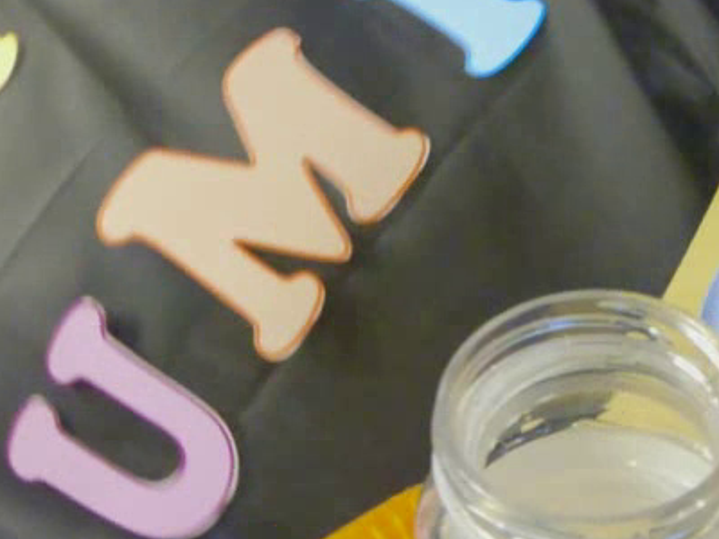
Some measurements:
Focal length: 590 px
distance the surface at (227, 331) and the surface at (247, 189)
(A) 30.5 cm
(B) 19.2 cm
B

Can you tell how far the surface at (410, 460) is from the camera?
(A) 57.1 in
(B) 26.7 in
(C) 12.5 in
B

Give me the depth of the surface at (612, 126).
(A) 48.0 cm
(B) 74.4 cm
B

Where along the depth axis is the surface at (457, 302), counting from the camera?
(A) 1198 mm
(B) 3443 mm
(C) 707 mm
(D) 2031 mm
C

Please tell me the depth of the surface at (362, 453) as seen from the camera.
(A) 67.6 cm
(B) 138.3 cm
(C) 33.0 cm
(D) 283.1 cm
A

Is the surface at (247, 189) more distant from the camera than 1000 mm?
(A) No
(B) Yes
A

